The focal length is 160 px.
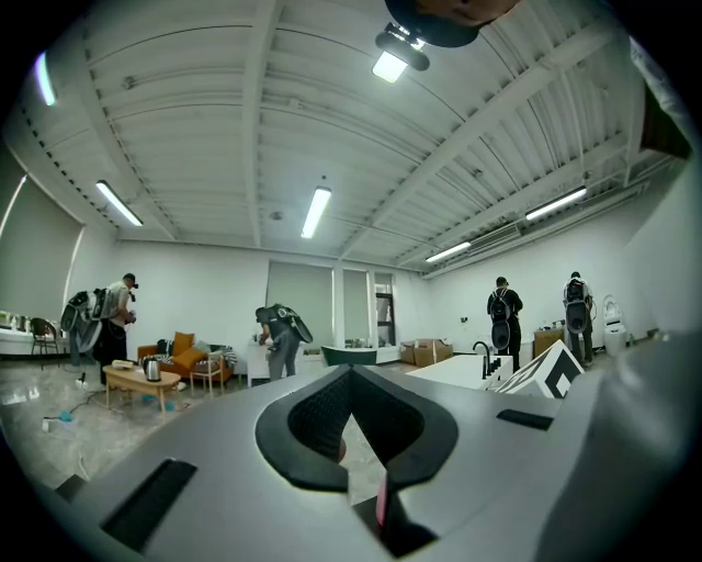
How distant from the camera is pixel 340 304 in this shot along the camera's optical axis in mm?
3916

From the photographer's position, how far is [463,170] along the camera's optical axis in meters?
1.652

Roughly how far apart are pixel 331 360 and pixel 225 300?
94.85 inches

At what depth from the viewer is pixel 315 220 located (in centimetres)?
222.2

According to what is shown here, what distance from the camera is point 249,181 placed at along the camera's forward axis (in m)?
1.579

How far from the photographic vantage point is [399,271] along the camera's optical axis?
4933mm

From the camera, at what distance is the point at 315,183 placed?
1.968m

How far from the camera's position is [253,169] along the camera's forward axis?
58.46 inches

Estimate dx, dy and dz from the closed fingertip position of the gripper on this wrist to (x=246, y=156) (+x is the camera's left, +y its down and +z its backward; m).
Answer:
(1.047, -1.306, -1.147)

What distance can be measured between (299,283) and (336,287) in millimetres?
864

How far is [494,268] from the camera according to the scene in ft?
10.767

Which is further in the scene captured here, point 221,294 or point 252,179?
point 221,294

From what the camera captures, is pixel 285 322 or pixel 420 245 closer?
pixel 285 322

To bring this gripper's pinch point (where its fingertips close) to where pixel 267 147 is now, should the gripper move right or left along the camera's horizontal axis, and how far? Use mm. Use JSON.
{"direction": "left", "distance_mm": 893}

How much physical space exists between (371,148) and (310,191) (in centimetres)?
99.1

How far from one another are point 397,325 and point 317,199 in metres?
3.838

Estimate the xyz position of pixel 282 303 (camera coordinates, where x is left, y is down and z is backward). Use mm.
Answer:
(1471, 473, -3420)

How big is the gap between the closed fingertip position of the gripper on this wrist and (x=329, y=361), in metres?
3.226

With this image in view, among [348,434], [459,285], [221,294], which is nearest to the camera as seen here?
[348,434]

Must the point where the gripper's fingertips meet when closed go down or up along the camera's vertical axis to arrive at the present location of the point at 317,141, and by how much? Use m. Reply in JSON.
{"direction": "up", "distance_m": 1.496}

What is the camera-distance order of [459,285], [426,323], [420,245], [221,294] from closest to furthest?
[221,294] < [420,245] < [459,285] < [426,323]

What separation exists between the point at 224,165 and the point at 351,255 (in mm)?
3124

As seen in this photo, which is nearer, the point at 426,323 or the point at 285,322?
the point at 285,322

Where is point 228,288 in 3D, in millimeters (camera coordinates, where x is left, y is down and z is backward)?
(2463, 130, -2917)

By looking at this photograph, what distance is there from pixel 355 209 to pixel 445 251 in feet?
7.221

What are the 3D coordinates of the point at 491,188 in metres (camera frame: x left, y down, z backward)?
(-2.115, -1.401, -1.834)

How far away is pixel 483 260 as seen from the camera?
3.531m
